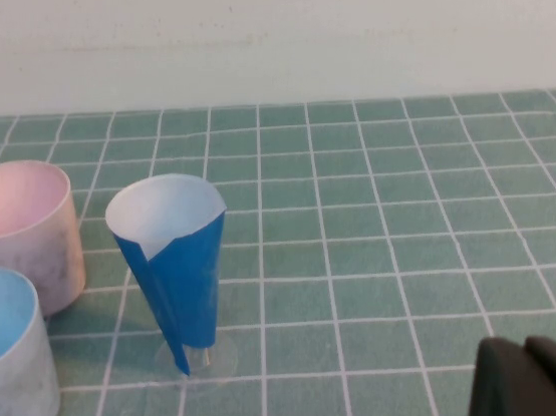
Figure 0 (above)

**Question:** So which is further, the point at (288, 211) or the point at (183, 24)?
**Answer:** The point at (183, 24) is deeper.

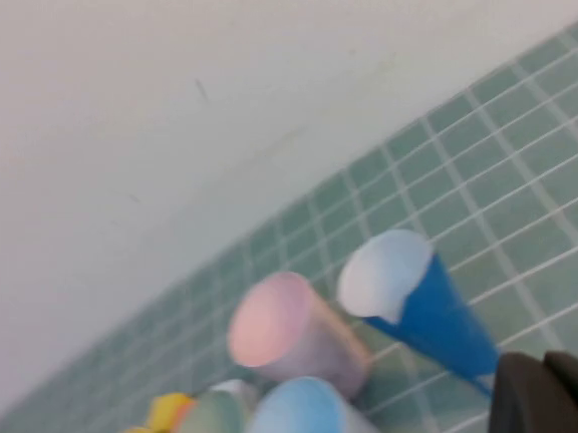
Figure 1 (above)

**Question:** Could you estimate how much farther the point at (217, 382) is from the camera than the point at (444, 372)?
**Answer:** About 138 mm.

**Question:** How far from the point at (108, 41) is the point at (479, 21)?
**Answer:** Roughly 328 mm in a straight line.

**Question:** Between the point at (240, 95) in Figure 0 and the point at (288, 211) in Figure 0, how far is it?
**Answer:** Estimated: 177 mm.

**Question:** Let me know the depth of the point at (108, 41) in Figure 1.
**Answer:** 529 mm from the camera.

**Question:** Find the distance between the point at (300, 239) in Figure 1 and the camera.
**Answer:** The depth is 584 mm.

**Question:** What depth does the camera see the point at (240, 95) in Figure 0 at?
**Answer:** Looks like 602 mm.

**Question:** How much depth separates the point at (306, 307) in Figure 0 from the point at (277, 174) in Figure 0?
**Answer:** by 107 mm

